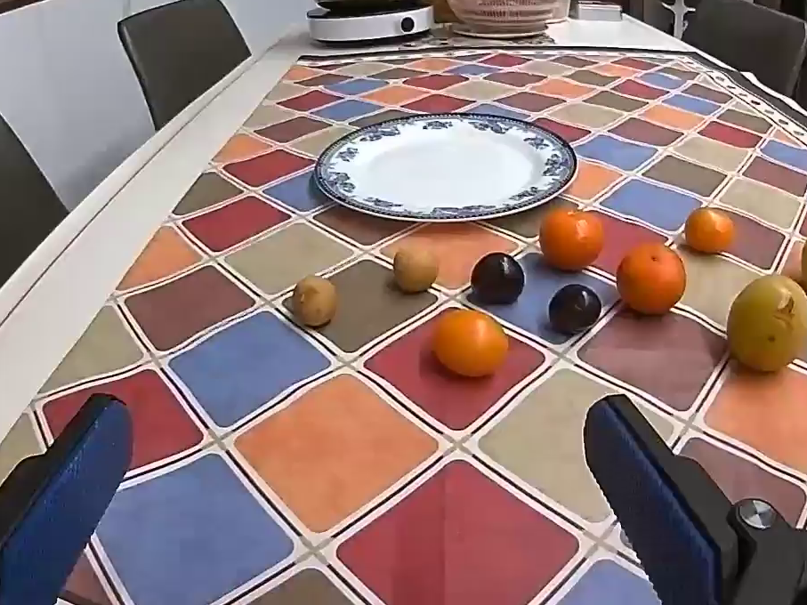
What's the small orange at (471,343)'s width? 35 millimeters
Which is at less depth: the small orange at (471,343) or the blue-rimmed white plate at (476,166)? The small orange
